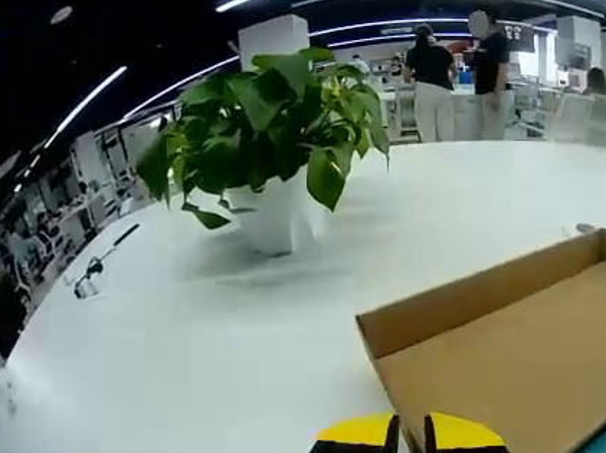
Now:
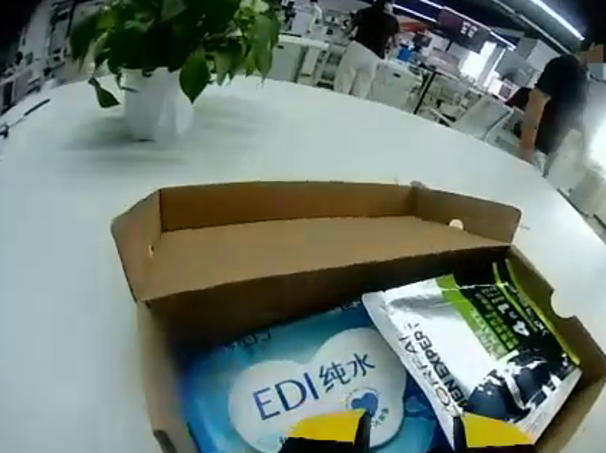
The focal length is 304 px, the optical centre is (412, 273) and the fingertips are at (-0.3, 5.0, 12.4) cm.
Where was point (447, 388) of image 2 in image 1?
out of view
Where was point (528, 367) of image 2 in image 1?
out of view
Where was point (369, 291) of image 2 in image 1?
out of view
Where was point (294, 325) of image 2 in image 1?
[586, 451]
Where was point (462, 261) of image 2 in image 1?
out of view
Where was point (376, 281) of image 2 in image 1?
out of view
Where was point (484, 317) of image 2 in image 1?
out of view
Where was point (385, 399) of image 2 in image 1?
out of view
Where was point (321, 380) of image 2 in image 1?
out of view
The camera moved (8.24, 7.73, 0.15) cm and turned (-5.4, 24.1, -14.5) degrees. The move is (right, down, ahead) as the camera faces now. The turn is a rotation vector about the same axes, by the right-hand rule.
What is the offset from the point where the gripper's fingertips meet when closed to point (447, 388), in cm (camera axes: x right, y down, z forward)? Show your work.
In image 1: out of view, so can't triangulate
Depth: about 16.3 cm
Right of the camera: about 2.0 cm
Down from the camera: about 6.6 cm
Offset = (right, down, depth) - fingertips = (2.0, 6.6, 16.3) - (-0.3, 5.0, 12.4) = (2.3, 1.6, 3.9) cm
Would the fingertips close on that exact spot? no
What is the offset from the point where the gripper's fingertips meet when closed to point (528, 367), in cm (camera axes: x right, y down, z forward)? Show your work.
In image 1: out of view, so can't triangulate
Depth: about 19.8 cm
Right of the camera: about 8.3 cm
Down from the camera: about 6.7 cm
Offset = (right, down, depth) - fingertips = (8.3, 6.7, 19.8) - (-0.3, 5.0, 12.4) = (8.6, 1.7, 7.4) cm
Would the fingertips close on that exact spot? no
